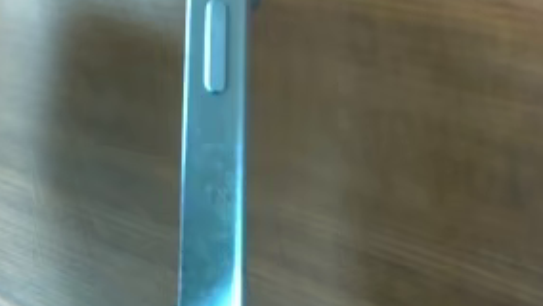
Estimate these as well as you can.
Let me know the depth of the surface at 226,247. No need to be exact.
roughly 8 centimetres

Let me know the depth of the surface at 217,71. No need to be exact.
roughly 8 centimetres

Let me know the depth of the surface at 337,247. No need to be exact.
roughly 17 centimetres

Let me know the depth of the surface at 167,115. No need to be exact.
roughly 19 centimetres

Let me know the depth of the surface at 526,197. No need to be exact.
roughly 16 centimetres

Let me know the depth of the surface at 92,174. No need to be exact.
roughly 20 centimetres

